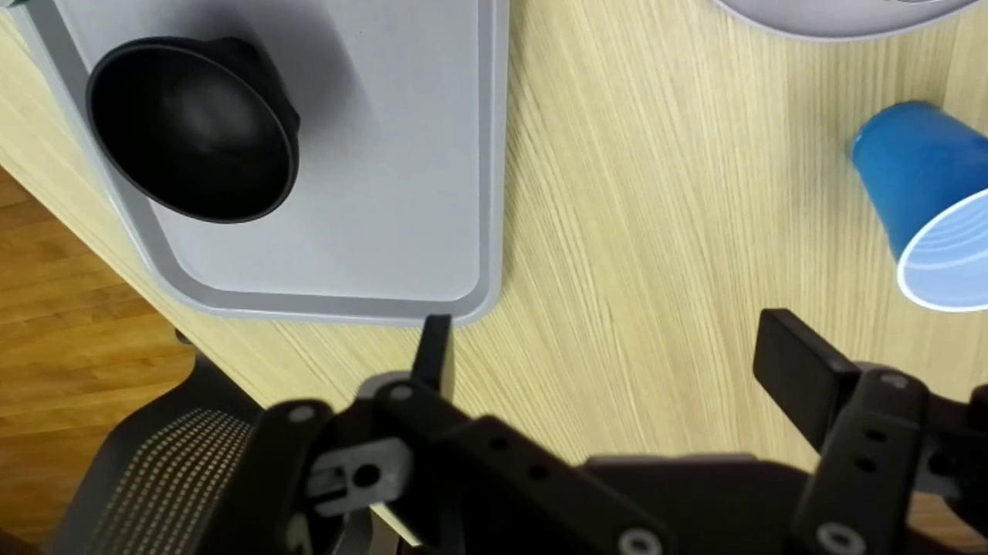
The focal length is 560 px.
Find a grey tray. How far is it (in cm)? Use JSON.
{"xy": [385, 306], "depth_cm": 50.8}
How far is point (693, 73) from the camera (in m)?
0.36
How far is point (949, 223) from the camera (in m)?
0.34
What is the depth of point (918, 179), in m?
0.32
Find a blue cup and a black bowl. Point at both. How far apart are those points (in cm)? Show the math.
Blue cup: at (918, 169), depth ≈ 32.1 cm
Black bowl: at (192, 132), depth ≈ 38.5 cm
Gap across the image ≈ 45.0 cm
Depth gap = 38.5 - 32.1 = 6.4 cm
Total distance = √(gap across the image² + depth gap²) = √(45.0² + 6.4²) = 45.5 cm
